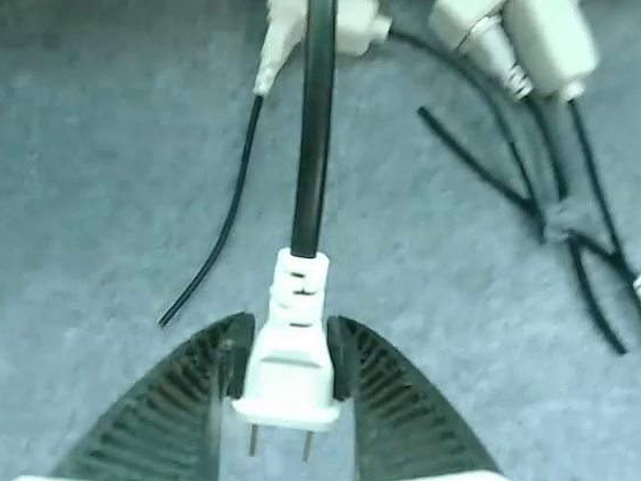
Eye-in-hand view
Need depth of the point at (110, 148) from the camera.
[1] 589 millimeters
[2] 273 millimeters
[2]

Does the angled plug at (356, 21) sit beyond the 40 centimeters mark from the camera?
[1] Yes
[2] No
[2]

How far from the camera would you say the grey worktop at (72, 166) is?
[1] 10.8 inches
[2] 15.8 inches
[1]

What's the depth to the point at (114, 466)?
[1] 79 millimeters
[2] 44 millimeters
[1]

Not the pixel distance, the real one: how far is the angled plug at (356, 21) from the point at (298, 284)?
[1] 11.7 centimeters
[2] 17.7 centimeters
[2]

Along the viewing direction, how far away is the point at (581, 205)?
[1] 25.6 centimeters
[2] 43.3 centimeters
[1]

